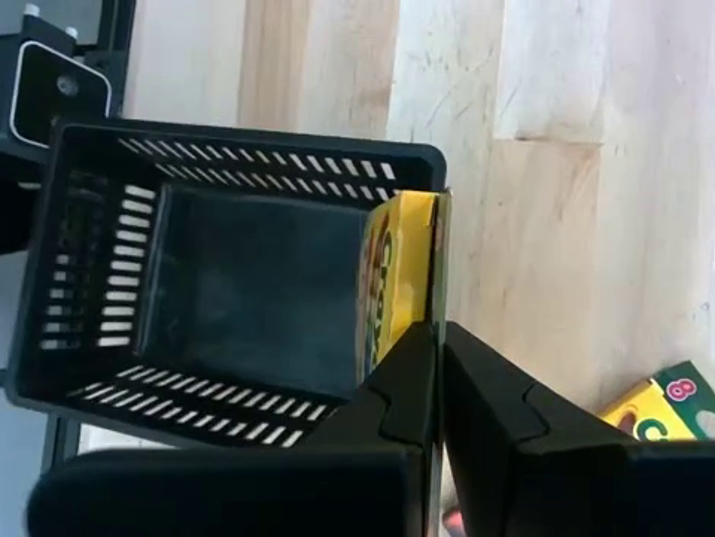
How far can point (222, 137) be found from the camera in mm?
177

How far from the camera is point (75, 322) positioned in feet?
0.69

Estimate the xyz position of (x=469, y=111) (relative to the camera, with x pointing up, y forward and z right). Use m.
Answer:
(0.067, 0.206, 0.049)

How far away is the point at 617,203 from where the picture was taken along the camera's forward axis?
18.6 centimetres

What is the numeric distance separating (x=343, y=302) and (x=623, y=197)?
0.12 meters

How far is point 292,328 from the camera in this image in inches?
8.71

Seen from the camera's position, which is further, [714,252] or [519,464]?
[714,252]

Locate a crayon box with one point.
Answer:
(402, 284)

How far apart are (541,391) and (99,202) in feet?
0.67

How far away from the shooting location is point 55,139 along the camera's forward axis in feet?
0.65

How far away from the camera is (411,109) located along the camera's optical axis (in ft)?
0.70

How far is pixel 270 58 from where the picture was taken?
236 mm

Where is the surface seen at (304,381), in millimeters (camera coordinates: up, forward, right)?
(-50, 218, -23)

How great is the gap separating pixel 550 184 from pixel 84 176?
192 mm

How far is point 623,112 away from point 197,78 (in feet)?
0.65

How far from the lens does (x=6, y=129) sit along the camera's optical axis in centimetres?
20.8

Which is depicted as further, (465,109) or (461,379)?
(465,109)

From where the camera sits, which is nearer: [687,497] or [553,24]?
[687,497]
